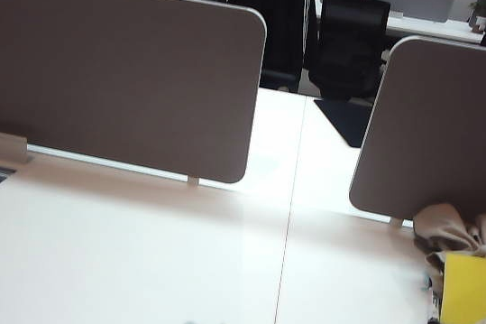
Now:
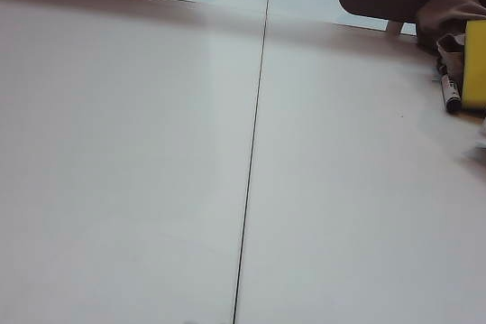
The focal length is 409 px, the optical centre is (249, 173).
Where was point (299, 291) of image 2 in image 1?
out of view
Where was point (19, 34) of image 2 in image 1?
[104, 238]
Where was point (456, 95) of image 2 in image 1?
[436, 315]
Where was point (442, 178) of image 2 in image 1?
out of view
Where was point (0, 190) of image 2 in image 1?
out of view
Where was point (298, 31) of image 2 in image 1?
[315, 225]
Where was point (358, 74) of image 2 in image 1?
[359, 280]
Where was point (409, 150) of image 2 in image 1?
out of view
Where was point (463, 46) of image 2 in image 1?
[445, 266]
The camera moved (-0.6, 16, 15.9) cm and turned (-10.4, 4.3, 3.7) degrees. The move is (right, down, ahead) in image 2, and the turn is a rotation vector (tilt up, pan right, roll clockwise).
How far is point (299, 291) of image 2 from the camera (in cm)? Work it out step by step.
In image 1: out of view, so can't triangulate
Estimated depth ~ 24.4 cm
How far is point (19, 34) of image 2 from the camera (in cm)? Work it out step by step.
In image 1: (104, 238)
Lens distortion: small
Corrected for the turn = (104, 238) rotated by (10.4, -4.3, -3.7) degrees = (73, 174)
Parallax in y = 174 - 34 = 140 px
Pixels from centre = 174 - 173 = 1 px
Depth = (focal length * move down - pixels from centre * move ahead) / parallax = (409 * 16 - 1 * 15.9) / 140 = (6544 - 15.9) / 140 = 6528.1 / 140 = 46.6 cm
